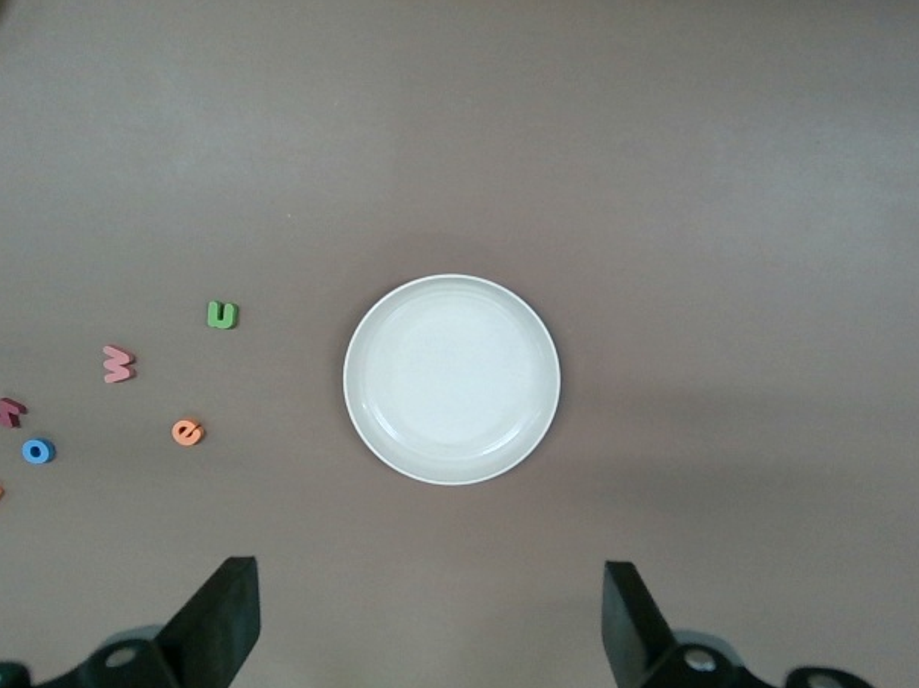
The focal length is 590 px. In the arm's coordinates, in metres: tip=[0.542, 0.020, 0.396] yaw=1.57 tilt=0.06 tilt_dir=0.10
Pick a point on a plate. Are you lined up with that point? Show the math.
Plate: pixel (451, 380)
Where the gripper would land: (456, 351)
Offset right in the image ≈ -0.005 m
Offset up in the image ≈ -0.028 m
Image right, in the arm's axes = (cos(yaw), sin(yaw)) = (cos(1.57), sin(1.57)) = (0.001, 1.000)
Image up, in the arm's axes = (-sin(yaw), cos(yaw)) = (-1.000, 0.001)
Move = offset right × image right + offset up × image up = -0.005 × (0.001, 1.000) + (-0.028) × (-1.000, 0.001) = (0.028, -0.005) m
New position = tip + move = (0.542, 0.020) + (0.028, -0.005) = (0.570, 0.015) m
Length of the move = √(0.028² + (-0.005)²) = 0.028 m
Lined up (within 0.02 m)? 0.028 ≥ 0.02, so no
